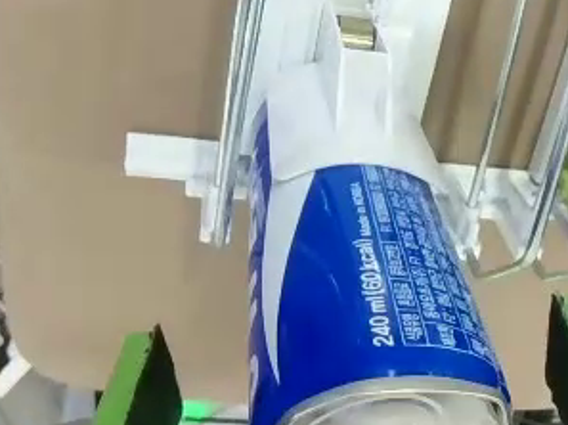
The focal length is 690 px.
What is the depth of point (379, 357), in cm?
11.5
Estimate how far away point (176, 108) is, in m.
0.23
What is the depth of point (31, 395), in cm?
145.6
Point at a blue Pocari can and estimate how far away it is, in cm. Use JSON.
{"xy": [379, 399], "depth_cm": 11.3}
